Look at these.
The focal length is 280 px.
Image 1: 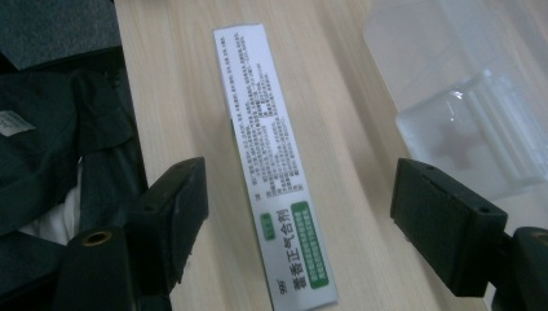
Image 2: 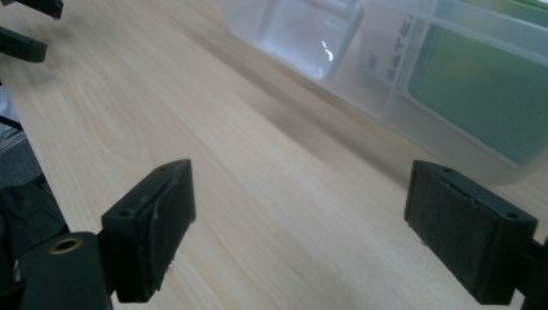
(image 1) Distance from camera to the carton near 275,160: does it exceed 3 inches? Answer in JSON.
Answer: {"answer": true}
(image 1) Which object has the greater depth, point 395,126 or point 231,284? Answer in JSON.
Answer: {"answer": "point 395,126"}
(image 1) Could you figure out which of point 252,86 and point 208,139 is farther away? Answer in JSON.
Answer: {"answer": "point 208,139"}
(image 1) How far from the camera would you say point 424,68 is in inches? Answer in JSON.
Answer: {"answer_in": 8}
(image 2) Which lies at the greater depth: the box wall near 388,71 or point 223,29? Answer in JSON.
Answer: {"answer": "point 223,29"}
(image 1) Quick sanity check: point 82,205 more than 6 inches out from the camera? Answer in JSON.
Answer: {"answer": true}
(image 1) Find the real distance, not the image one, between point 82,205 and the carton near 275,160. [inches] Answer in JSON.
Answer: {"answer_in": 10}
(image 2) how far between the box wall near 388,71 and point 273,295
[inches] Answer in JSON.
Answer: {"answer_in": 7}
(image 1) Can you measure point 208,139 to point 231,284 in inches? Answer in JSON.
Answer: {"answer_in": 4}
